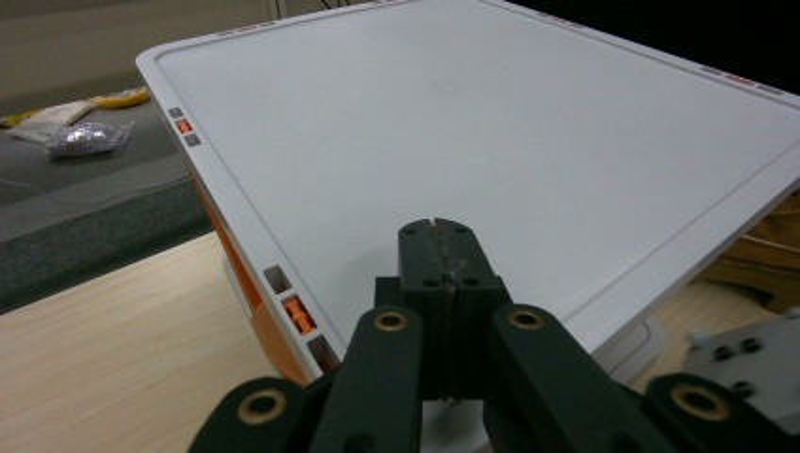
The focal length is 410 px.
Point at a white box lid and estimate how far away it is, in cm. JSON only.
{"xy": [491, 142], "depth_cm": 16.4}
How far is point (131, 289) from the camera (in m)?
0.318
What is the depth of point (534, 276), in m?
0.097
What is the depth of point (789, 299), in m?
0.297
